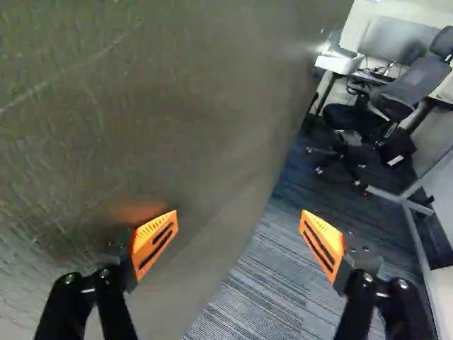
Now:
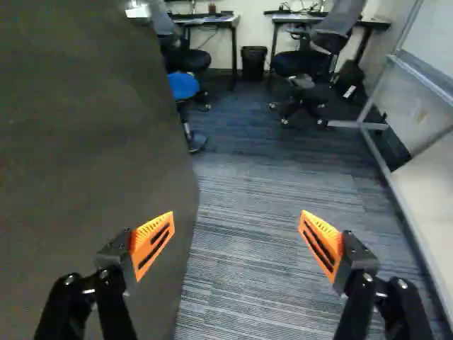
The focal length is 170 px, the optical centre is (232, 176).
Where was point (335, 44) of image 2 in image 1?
[396, 112]
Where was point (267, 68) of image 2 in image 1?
[313, 112]
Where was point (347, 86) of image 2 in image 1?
[394, 154]
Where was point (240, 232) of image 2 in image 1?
[240, 285]
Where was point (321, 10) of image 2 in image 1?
[385, 74]
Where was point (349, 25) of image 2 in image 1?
[417, 98]
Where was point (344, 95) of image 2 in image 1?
[388, 163]
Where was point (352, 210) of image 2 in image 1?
hidden
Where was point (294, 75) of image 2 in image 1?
[343, 129]
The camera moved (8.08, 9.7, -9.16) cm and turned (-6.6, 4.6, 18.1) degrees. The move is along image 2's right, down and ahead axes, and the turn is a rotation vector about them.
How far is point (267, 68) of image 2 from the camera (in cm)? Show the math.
Match in image 1: (313, 112)
Lens distortion: small
Without the rotation = (313, 112) rotated by (6.6, -4.6, -18.1) degrees = (274, 70)
Parallax in x = 274 - 267 = 7 px, too small to triangulate
Estimated depth ≈ 264.0 cm
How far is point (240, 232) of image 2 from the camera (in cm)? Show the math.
Match in image 1: (240, 285)
Lens distortion: small
Without the rotation = (240, 285) rotated by (6.6, -4.6, -18.1) degrees = (255, 254)
Parallax in y = 254 - 232 = 22 px
Pixels from centre = 254 - 176 = 78 px
Depth = (focal length × move down - pixels from centre × move ahead) / parallax = (170 × 9.7 - 78 × (-9.16)) / 22 = (1649 - (-714.48)) / 22 = 2363.48 / 22 = 107.4 cm
